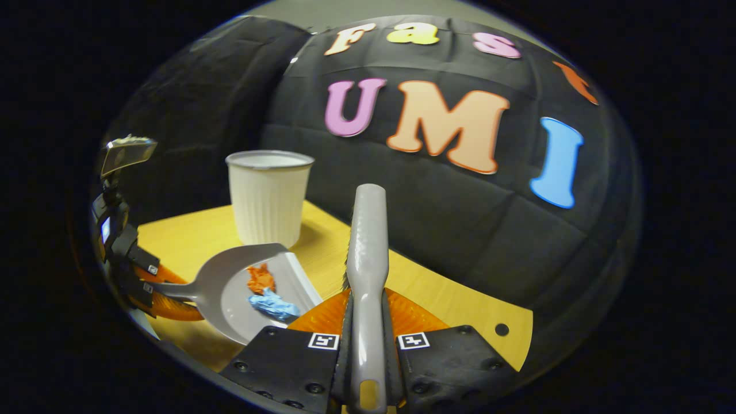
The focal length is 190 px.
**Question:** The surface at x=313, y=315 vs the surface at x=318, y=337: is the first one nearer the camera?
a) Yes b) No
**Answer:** b)

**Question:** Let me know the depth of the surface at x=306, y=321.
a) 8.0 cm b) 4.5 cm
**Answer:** a)

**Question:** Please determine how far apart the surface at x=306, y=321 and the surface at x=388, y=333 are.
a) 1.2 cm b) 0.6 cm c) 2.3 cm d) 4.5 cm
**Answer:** d)

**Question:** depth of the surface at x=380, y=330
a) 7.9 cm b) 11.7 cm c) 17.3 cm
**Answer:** a)

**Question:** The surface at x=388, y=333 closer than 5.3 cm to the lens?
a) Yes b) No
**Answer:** b)

